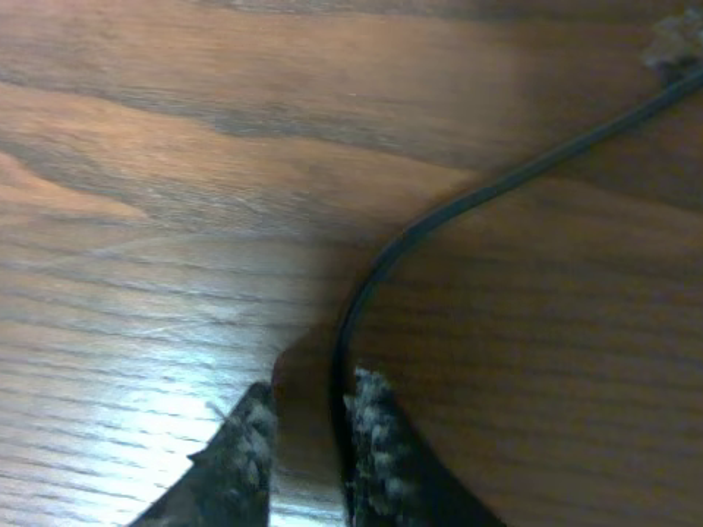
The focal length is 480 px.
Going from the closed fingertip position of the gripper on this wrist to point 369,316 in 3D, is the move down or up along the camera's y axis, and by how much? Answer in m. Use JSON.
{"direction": "up", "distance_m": 0.024}

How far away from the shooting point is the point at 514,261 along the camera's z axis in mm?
97

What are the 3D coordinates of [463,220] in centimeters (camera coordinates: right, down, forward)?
(2.2, -0.9, 9.7)

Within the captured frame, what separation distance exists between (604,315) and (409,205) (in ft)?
0.141

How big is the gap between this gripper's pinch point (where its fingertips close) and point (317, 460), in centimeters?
0.8

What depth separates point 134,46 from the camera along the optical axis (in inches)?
3.88

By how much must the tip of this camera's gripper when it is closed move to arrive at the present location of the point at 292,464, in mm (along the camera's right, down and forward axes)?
(-3, 8, 4)

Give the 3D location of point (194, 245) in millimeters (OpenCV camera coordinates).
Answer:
(-34, -4, 99)

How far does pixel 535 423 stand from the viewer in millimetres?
97

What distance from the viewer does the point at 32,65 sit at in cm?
9.9

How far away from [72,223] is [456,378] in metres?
0.088

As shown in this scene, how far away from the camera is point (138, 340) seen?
9.9 centimetres

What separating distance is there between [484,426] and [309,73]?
0.080m

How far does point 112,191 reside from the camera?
0.099m

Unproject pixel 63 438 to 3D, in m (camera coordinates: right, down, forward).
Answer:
(-0.064, 0.039, 0.100)

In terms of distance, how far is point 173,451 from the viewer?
9.9 centimetres

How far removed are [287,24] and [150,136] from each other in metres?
0.038

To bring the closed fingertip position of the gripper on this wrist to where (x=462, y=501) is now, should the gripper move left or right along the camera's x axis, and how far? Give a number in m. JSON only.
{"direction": "right", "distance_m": 0.023}

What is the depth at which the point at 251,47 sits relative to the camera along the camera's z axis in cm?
9.8

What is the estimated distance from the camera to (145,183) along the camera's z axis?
0.324ft
